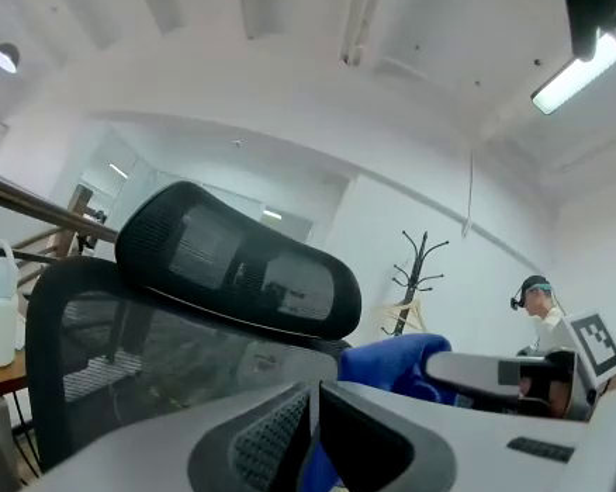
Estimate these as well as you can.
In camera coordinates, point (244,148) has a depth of 3.1 meters.
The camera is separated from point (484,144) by 1.8 meters.
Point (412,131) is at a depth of 1.8 meters.
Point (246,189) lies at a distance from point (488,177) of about 3.4 meters.
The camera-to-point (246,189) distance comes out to 3.6 meters.
